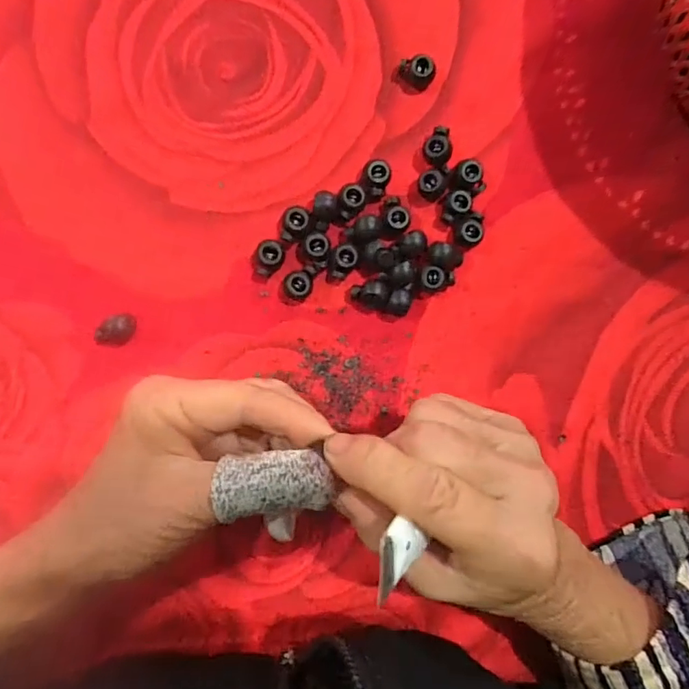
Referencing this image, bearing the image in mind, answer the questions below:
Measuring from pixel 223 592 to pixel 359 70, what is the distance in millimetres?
284

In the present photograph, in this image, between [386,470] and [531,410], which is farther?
[531,410]

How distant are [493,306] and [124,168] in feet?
0.675

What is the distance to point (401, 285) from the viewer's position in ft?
0.882

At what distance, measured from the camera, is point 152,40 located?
0.253 metres

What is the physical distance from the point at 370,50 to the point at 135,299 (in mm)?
180

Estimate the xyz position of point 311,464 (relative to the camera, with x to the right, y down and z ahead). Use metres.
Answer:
(-0.012, 0.044, 0.189)

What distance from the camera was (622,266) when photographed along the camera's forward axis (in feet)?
0.949

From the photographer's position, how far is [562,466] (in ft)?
0.946

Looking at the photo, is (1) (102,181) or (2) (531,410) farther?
(2) (531,410)

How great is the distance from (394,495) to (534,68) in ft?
0.810

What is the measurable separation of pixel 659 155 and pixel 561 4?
10.1 cm

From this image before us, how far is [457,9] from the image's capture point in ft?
0.890

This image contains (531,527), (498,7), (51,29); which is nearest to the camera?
(531,527)

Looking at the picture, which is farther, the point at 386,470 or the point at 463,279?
the point at 463,279

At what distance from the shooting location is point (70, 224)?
0.253m

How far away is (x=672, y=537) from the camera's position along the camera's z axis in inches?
11.52

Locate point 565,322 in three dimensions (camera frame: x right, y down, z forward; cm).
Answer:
(12.5, -1.3, 28.7)

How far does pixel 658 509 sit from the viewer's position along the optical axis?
0.961 ft

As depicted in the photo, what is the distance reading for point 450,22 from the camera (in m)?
0.271

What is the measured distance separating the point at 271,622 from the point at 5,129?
0.279 m

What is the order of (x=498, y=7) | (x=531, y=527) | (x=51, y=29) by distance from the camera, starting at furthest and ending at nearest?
1. (x=498, y=7)
2. (x=51, y=29)
3. (x=531, y=527)

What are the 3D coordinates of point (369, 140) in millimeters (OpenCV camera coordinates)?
(14, -110, 275)
